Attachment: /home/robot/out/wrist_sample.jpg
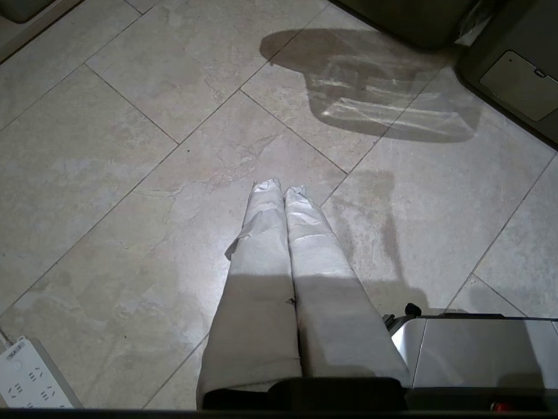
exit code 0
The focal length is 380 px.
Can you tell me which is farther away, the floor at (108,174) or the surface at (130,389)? The floor at (108,174)
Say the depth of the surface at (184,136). 862 mm
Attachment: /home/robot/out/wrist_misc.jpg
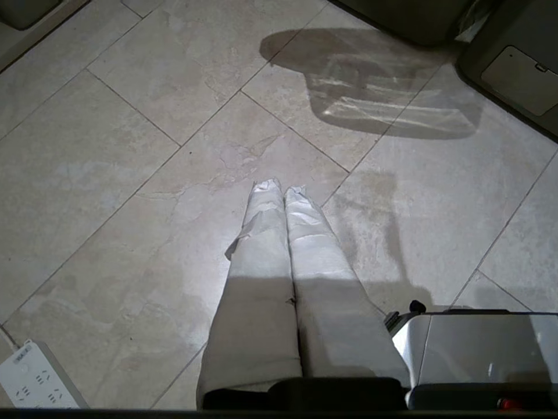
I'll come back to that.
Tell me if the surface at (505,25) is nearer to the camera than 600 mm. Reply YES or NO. NO
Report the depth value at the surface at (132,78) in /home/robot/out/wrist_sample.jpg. 893 mm
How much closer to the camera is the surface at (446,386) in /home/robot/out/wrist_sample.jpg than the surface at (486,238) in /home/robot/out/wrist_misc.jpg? 340 mm
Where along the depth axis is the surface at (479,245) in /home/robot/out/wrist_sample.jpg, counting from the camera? 856 mm
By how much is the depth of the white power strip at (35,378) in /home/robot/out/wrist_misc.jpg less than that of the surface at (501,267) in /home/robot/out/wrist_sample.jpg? 171 mm
